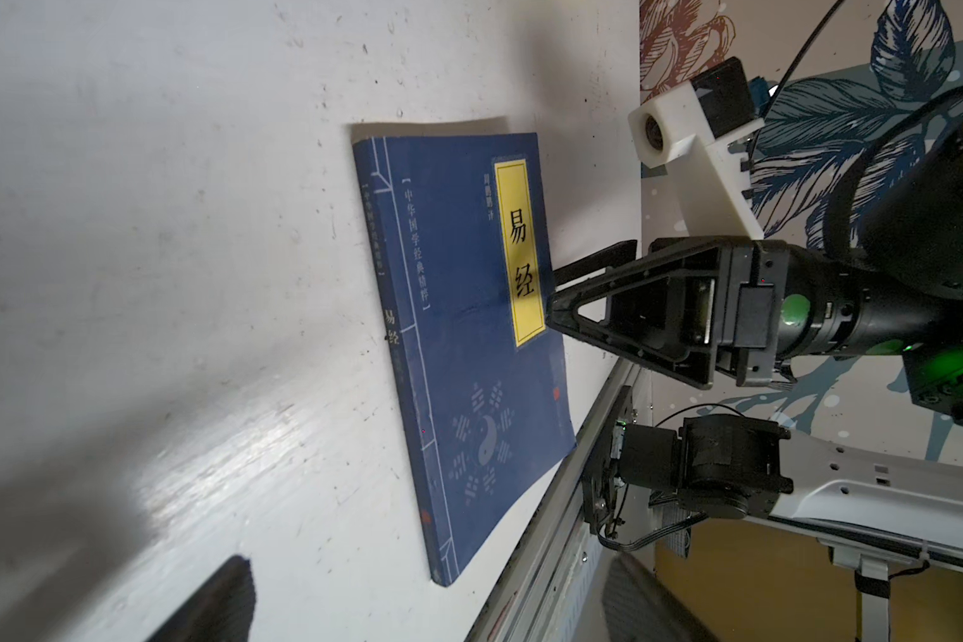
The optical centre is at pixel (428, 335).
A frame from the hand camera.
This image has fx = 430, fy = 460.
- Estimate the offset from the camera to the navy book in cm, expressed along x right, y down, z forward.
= (1.1, -5.6, 18.7)
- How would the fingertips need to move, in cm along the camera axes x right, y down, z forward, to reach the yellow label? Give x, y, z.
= (4.3, -12.8, 12.9)
